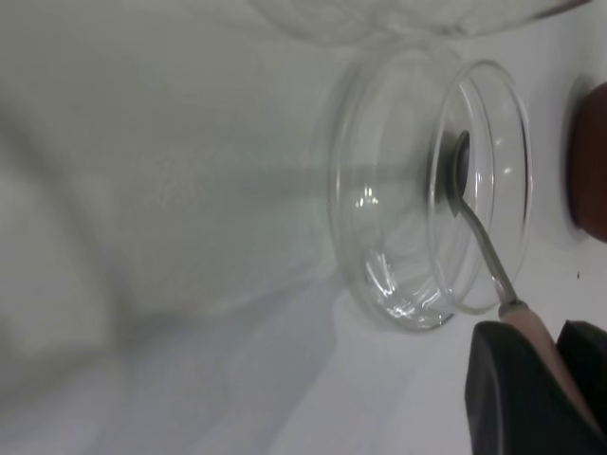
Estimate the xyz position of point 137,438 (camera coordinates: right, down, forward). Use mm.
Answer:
(-37, 44, 125)

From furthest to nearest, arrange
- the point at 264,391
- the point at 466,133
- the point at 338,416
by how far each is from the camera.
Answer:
the point at 466,133, the point at 338,416, the point at 264,391

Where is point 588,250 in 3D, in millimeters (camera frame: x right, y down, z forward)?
(170, 10, 358)

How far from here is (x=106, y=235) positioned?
11.7cm

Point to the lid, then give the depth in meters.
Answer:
(379, 190), 0.192 meters

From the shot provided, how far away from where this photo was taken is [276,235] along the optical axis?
155mm

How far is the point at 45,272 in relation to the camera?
108 mm

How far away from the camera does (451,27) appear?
222 mm

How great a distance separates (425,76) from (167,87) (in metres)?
0.110

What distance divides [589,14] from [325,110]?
0.240 m

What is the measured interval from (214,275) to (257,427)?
0.044 metres

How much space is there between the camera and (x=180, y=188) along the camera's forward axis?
130mm

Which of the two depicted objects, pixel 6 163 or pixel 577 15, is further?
pixel 577 15

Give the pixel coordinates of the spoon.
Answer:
[479,237]

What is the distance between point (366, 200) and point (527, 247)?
0.132 m

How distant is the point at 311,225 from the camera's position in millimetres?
165

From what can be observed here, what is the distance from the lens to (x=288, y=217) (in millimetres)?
158

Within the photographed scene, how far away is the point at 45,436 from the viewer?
4.32 inches

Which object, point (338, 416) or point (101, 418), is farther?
point (338, 416)
